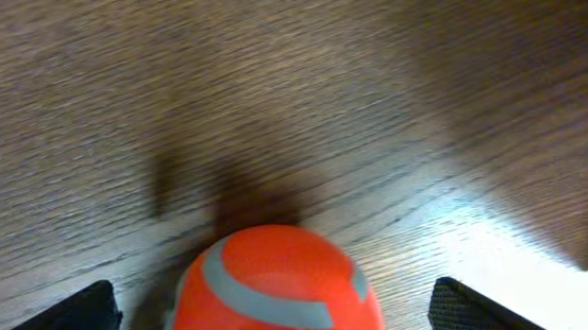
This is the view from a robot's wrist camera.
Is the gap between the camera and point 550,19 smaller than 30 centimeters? yes
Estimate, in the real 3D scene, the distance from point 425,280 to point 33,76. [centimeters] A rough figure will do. 15 centimeters
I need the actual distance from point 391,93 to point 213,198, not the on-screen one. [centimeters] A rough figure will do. 7 centimeters
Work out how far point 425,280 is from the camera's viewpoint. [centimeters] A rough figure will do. 13 centimeters
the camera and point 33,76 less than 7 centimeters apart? no
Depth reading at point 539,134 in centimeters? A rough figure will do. 12 centimeters
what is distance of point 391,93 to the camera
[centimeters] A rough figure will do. 11 centimeters
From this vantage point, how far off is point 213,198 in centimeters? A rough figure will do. 11 centimeters
